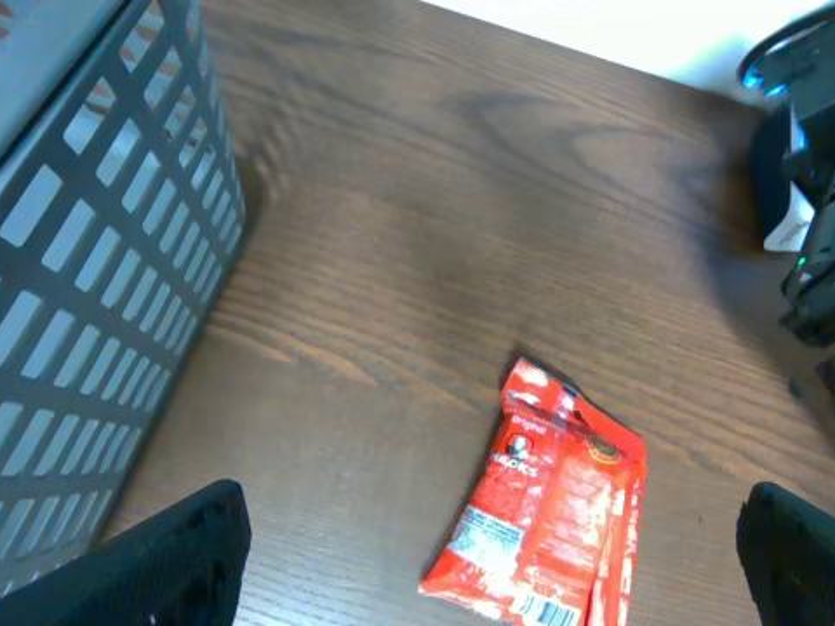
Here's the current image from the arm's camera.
<question>Sideways distance, fingertips to the grey basket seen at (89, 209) (millimeters)? A rough figure will do. Number only. Count right as positive.</question>
<answer>-143</answer>
<question>Sideways distance, fingertips to the red snack packet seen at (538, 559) (millimeters)? A rough figure will do. Number only. Positive means right.</question>
<answer>32</answer>
<question>Along the viewing direction, how far away is the grey basket (millimeters)? A rough figure will do. Number only.</question>
<answer>201</answer>
<question>How far forward along the approach axis does the red snack packet sit relative to the gripper's fingertips (millimeters)? A rough figure will do. Number only.</question>
<answer>185</answer>
<question>Seen from my wrist camera, is the red snack packet above or below my line, and how far (millimeters)? A rough figure will do. Number only. Use signs: + is down.</question>
<answer>229</answer>
